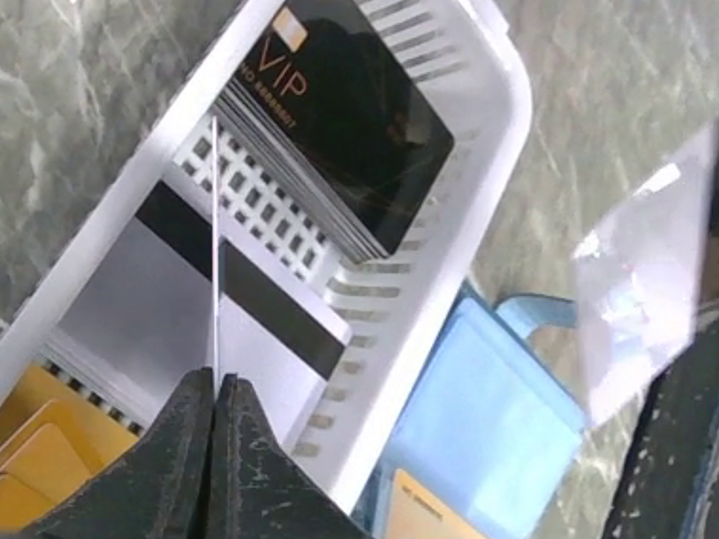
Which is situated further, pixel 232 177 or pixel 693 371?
pixel 693 371

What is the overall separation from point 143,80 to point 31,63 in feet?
0.111

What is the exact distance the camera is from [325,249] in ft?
0.899

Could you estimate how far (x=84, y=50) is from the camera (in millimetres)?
220

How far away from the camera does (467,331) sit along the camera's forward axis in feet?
0.997

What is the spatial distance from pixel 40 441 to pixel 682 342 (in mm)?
149

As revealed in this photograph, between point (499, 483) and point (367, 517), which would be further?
point (499, 483)

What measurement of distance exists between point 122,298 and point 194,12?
9.5cm

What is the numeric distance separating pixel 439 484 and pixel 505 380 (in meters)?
0.048

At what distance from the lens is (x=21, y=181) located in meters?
0.205

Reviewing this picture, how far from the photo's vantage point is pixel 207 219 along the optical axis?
0.221m

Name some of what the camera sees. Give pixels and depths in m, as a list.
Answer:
- thin translucent card [668,262]: 0.175 m
- grey striped card [194,310]: 0.218 m
- black VIP card [346,101]: 0.260 m

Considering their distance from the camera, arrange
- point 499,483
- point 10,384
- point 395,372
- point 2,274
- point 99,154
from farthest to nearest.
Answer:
point 499,483 > point 395,372 > point 99,154 > point 2,274 > point 10,384

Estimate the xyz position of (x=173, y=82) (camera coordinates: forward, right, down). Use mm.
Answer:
(239, -55, -55)

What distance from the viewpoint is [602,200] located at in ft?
1.327

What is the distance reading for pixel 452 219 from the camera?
10.67 inches

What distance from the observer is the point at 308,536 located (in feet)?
0.256

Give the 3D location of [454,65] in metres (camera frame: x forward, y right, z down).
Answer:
(0.287, 0.031, -0.069)
